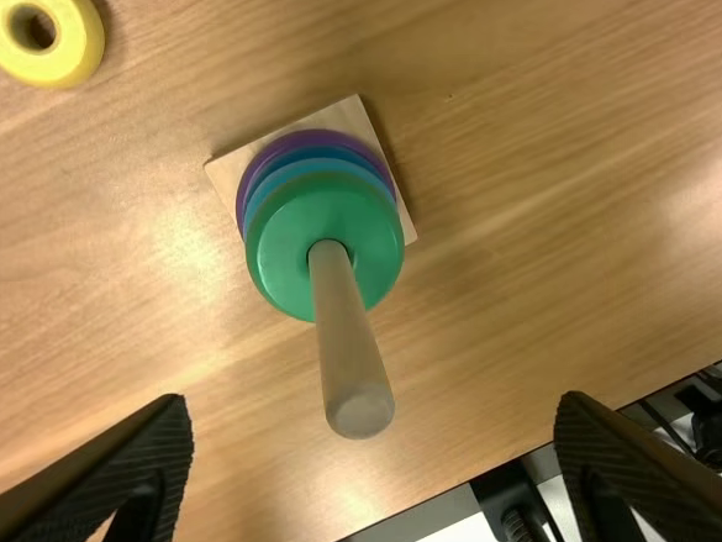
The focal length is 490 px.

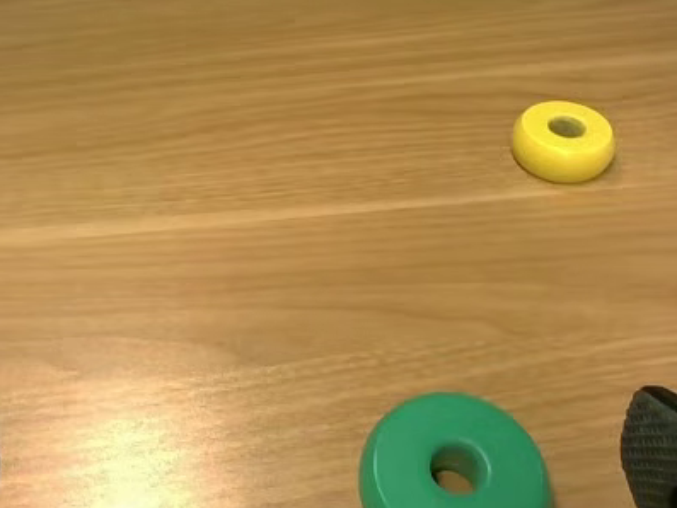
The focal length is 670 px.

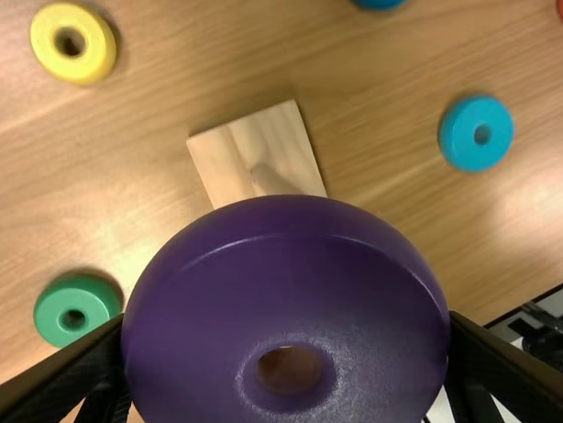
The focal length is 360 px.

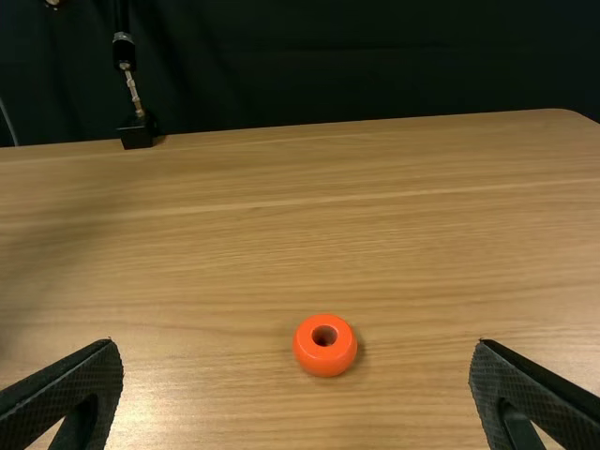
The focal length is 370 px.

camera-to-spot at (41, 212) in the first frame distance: 24.9 cm
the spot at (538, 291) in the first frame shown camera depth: 31.0 cm
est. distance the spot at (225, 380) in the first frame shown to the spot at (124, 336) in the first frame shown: 6.4 cm
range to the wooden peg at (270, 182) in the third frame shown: 26.4 cm
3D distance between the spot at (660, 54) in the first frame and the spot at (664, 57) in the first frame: 0.3 cm
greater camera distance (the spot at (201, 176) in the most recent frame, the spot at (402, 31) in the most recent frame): the spot at (402, 31) in the most recent frame
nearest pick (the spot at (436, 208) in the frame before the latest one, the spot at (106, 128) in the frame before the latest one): the spot at (106, 128) in the frame before the latest one
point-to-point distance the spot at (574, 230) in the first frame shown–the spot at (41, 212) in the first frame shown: 30.2 cm
